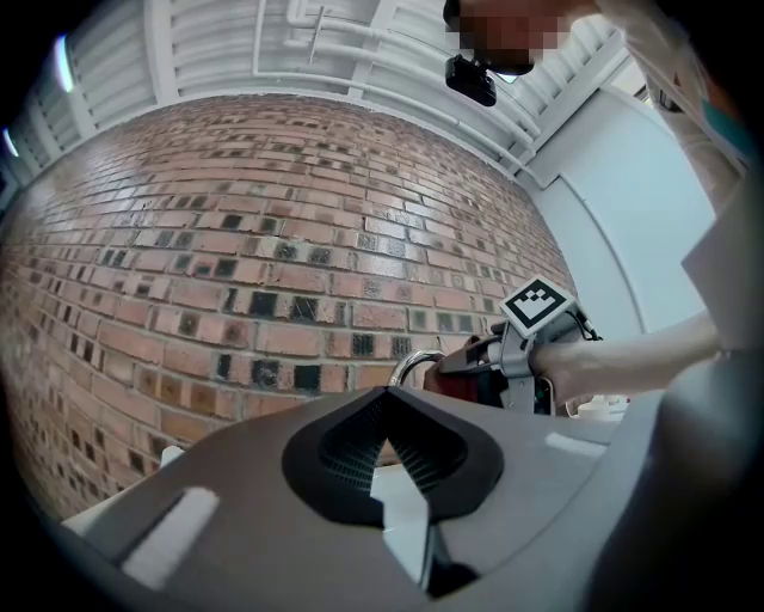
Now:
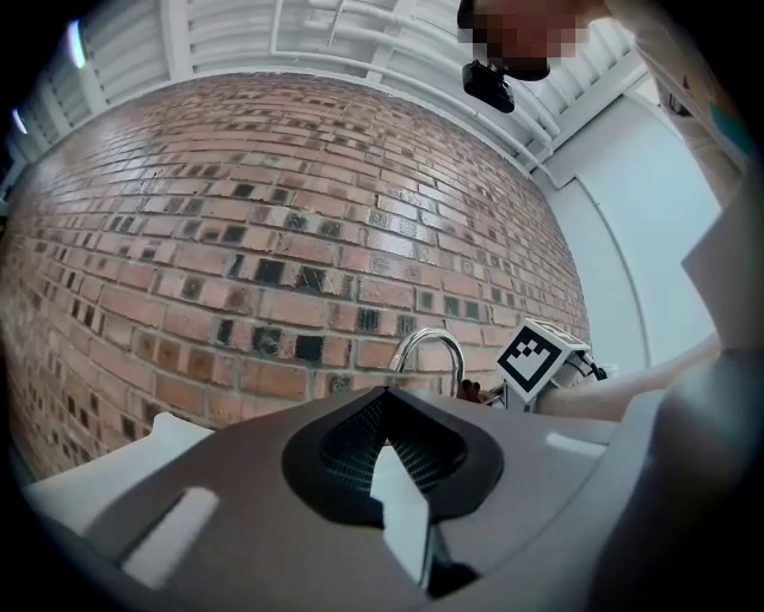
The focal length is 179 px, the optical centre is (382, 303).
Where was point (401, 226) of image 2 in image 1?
[390, 247]
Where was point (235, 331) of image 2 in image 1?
[234, 365]
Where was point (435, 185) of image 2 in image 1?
[420, 201]
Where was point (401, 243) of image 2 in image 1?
[391, 264]
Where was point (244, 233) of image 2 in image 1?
[235, 266]
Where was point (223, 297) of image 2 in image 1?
[220, 331]
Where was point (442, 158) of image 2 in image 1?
[426, 172]
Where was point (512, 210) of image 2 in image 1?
[499, 217]
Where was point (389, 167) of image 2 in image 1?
[374, 187]
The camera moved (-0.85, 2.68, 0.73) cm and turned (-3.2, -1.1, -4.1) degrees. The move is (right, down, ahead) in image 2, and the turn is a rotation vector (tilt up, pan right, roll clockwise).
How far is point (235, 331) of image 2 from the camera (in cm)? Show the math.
In image 1: (234, 365)
Lens distortion: too large to triangulate
Depth by eye ≈ 25.2 cm
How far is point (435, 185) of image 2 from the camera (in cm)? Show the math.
In image 1: (420, 201)
Lens distortion: too large to triangulate
Depth by eye ≈ 52.4 cm
